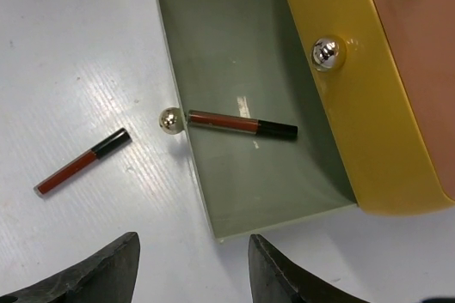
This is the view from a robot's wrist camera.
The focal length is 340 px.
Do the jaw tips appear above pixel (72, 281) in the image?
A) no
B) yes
B) yes
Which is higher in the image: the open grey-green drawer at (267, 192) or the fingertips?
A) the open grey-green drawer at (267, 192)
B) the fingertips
A) the open grey-green drawer at (267, 192)
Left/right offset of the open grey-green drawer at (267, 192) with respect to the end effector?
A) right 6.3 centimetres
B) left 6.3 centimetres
A) right 6.3 centimetres
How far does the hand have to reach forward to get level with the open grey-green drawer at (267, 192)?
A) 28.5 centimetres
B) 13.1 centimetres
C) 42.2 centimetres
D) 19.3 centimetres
B) 13.1 centimetres
